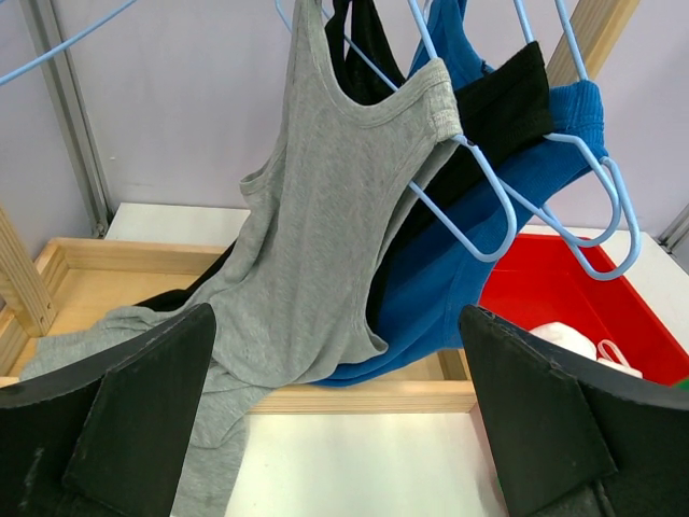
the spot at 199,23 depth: 56.2 centimeters
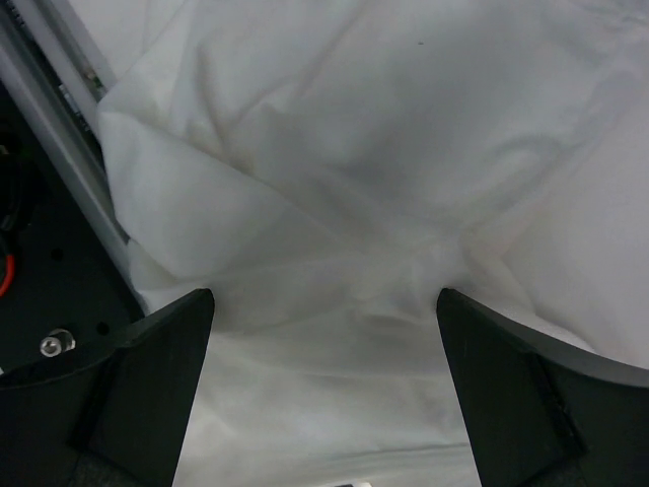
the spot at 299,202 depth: 17.8 centimeters
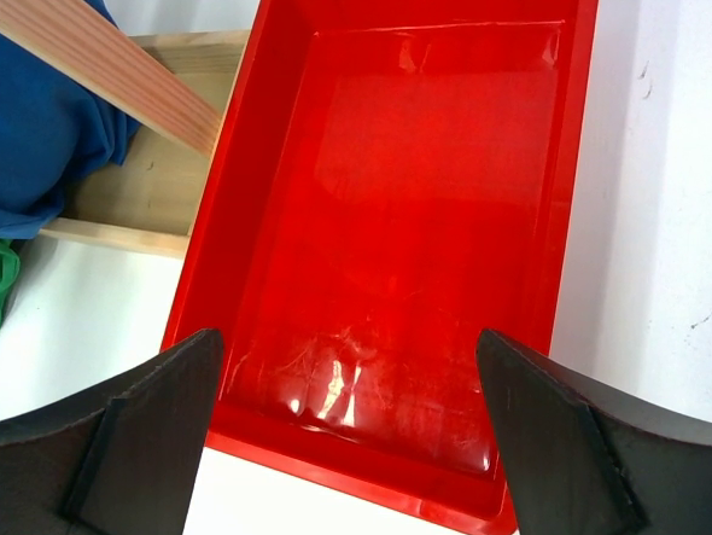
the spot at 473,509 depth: 29.6 centimeters
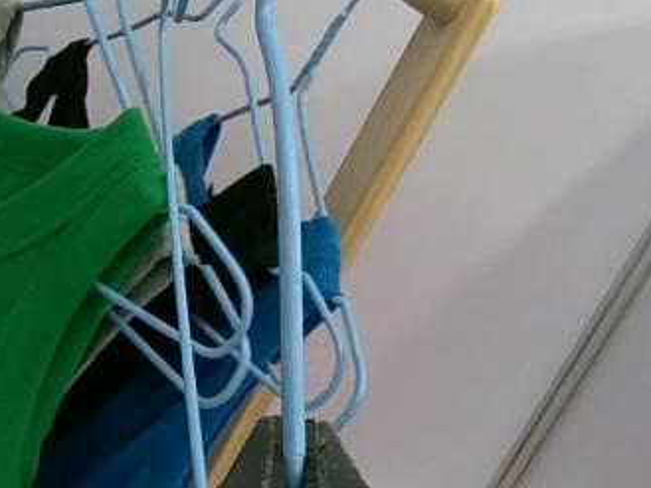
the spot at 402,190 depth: 89.4 centimeters
